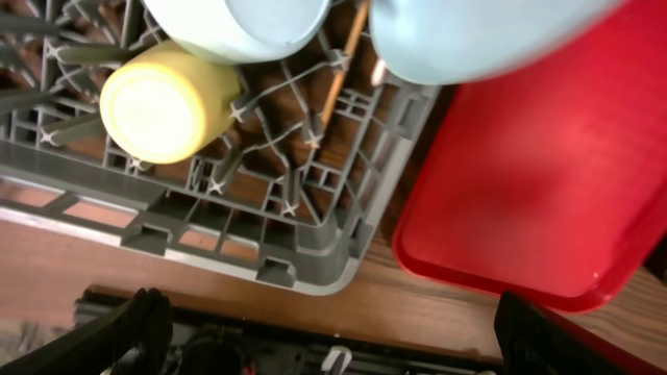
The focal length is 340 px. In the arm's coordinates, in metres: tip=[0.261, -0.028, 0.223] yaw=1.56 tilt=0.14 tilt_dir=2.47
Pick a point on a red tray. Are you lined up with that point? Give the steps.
Red tray: pixel (534, 220)
Where the gripper would land: (313, 147)
Offset right in the image ≈ 0.243 m
Offset up in the image ≈ -0.091 m
Image right, in the arm's axes = (cos(yaw), sin(yaw)) = (cos(1.56), sin(1.56)) = (0.011, 1.000)
Image up, in the arm's axes = (-sin(yaw), cos(yaw)) = (-1.000, 0.011)
Move = offset right × image right + offset up × image up = 0.243 × (0.011, 1.000) + (-0.091) × (-1.000, 0.011) = (0.094, 0.242) m
Target = tip + move = (0.261, -0.028) + (0.094, 0.242) = (0.355, 0.214) m
Length of the move = √(0.094² + 0.242²) = 0.260 m
Lined up (within 0.02 m)? 0.260 ≥ 0.02, so no
